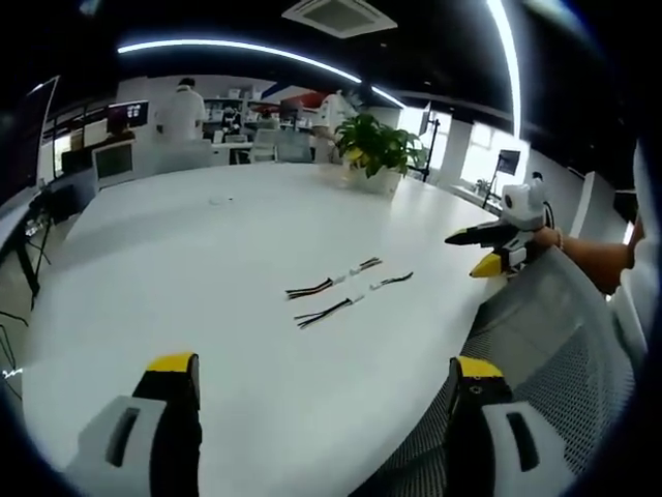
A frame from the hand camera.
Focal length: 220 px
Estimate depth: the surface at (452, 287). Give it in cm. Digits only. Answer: 34.3
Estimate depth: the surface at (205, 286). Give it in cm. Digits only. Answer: 24.6
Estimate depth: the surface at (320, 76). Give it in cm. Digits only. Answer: 387.5
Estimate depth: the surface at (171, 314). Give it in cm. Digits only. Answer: 19.3
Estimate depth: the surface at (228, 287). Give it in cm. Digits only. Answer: 25.5
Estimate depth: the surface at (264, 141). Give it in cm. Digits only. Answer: 257.6
